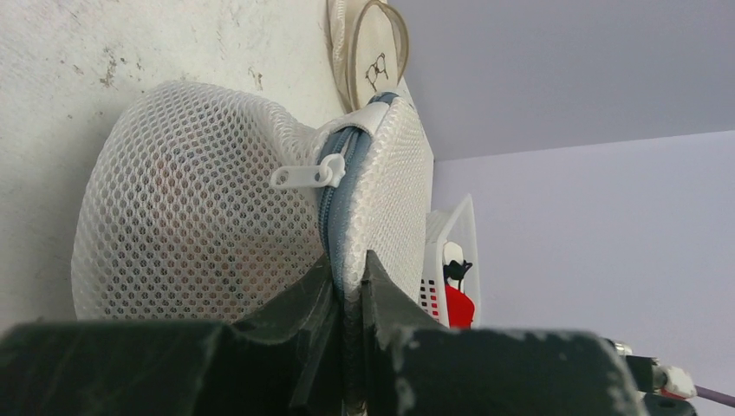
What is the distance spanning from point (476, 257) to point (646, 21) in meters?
0.489

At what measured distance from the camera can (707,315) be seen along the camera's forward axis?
63.3 centimetres

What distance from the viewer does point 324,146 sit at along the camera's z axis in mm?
128

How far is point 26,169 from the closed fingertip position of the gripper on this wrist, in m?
0.151

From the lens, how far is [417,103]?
83.3 centimetres

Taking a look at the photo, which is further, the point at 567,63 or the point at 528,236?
the point at 528,236

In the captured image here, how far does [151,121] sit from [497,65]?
0.697m

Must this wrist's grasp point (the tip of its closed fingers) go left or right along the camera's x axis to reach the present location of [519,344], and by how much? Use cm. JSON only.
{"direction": "right", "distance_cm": 1.8}

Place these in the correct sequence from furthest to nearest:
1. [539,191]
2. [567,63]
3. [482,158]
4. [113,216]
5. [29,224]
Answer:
[482,158] > [539,191] > [567,63] > [29,224] > [113,216]

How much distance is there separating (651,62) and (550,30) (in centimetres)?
19.6

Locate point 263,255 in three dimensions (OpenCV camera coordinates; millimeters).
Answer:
(-39, 16, 143)

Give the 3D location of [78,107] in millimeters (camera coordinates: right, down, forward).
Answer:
(-144, -53, 186)

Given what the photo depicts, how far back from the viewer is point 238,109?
0.158 meters

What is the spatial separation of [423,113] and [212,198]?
2.519ft

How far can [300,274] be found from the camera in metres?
0.141

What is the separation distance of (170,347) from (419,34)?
0.739 meters

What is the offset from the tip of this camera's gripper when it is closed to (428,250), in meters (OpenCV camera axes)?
(0.083, 0.029, 0.313)

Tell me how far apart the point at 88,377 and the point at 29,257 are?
183 millimetres

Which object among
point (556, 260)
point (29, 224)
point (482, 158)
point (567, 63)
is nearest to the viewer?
point (29, 224)

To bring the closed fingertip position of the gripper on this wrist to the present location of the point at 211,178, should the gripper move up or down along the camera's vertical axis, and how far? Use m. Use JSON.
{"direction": "up", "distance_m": 0.030}

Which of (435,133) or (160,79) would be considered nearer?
(160,79)

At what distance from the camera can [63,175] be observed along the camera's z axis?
0.178 meters

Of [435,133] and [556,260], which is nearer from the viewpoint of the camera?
[556,260]

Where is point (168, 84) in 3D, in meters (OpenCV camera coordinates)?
(-0.089, -0.058, 0.168)

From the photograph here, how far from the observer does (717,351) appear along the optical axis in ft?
1.991

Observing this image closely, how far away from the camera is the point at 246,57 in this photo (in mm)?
307

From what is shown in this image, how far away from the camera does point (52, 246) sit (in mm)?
172
